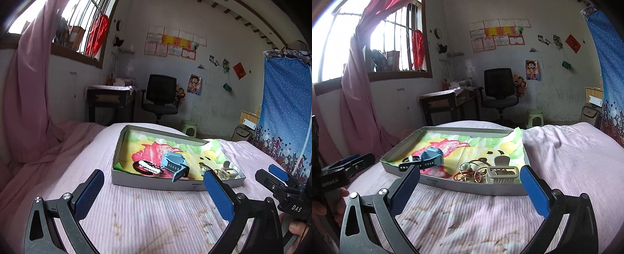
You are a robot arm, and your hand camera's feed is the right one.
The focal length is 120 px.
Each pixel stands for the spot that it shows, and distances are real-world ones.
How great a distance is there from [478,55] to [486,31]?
1.769ft

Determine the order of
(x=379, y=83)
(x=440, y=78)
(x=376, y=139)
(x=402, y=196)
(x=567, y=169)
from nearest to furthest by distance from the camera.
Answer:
(x=402, y=196) → (x=567, y=169) → (x=376, y=139) → (x=379, y=83) → (x=440, y=78)

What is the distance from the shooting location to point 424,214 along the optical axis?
0.15 m

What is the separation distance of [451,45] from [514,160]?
2359 mm

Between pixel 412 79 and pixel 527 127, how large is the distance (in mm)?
1657

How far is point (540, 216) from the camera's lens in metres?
0.13

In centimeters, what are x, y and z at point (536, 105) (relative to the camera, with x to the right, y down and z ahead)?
(121.7, -46.4, 188.2)

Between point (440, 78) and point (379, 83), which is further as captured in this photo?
point (440, 78)

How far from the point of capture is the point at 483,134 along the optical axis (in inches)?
16.50

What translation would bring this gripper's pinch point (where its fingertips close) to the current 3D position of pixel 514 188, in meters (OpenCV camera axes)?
(0.076, 0.059, 0.049)

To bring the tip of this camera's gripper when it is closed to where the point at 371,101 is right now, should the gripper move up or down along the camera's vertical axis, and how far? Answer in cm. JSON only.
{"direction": "up", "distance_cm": 22.0}

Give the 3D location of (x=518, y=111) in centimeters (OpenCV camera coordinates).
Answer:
(88.7, -36.1, 200.7)

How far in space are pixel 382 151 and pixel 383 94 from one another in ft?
1.41

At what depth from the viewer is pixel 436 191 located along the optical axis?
0.21 m

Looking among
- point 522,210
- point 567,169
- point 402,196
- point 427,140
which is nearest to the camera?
point 402,196

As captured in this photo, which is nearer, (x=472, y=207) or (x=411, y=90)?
(x=472, y=207)

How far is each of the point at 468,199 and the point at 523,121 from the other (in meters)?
2.12

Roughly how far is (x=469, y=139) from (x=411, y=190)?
33.4cm

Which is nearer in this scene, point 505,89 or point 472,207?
point 472,207

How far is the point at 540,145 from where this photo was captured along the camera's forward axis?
1.175ft

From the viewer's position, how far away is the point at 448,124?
23.91 inches

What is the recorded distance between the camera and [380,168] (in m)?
0.26

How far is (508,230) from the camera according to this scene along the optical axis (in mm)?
119

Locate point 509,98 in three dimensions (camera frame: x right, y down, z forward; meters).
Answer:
(0.588, -0.490, 1.638)

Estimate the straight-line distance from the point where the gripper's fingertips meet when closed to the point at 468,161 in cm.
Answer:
17.0

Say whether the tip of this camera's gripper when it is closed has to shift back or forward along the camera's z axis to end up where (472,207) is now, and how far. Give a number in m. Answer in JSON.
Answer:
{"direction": "forward", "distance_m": 0.044}

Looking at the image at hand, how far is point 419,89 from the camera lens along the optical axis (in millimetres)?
1138
